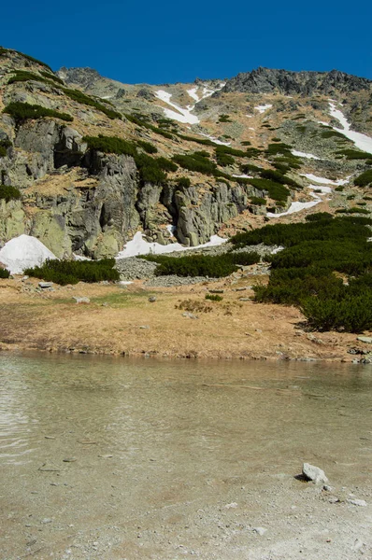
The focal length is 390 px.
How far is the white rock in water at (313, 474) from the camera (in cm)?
432.0
